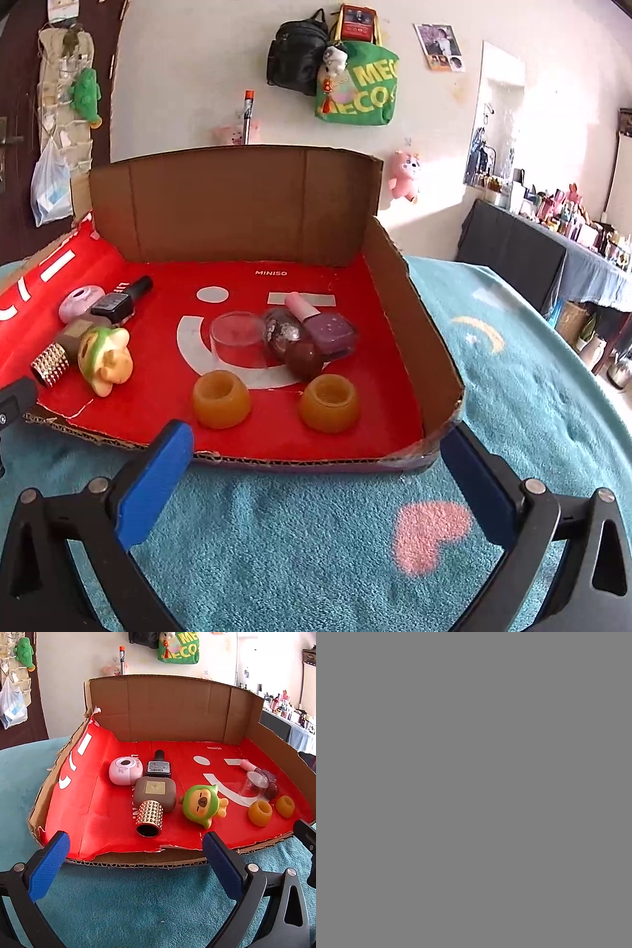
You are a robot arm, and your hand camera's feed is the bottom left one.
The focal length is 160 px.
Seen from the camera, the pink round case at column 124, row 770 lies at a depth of 203 mm.
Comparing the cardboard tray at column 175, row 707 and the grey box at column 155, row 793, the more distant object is the cardboard tray.
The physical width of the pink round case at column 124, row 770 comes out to 44 mm.
